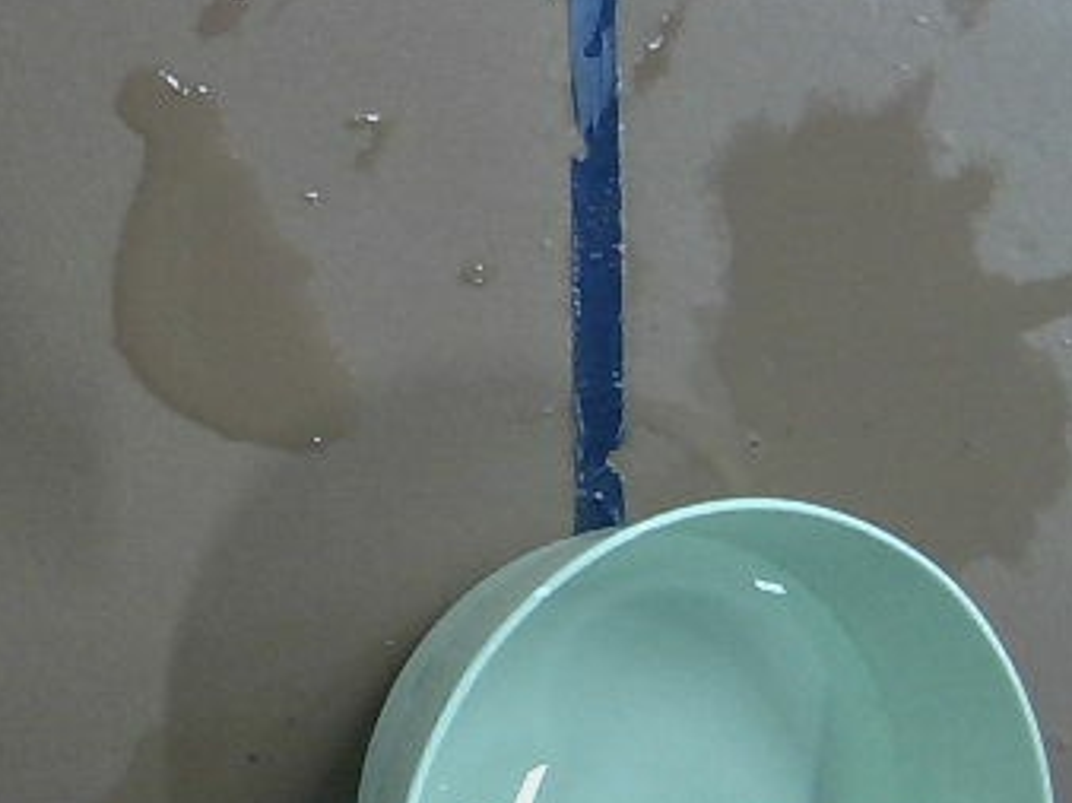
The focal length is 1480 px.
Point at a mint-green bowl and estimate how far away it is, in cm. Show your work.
Position in the image: (705, 785)
Endpoints: (366, 774), (1048, 774)
Size in the image = 1048 - 366 = 682 px
Real size ≈ 11.4 cm
Distance = focal length × real size / size in the image = 1480 × 11.4 / 682 = 24.7 cm
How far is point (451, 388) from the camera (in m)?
0.258
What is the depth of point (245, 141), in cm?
24.7
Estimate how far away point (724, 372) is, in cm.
27.6
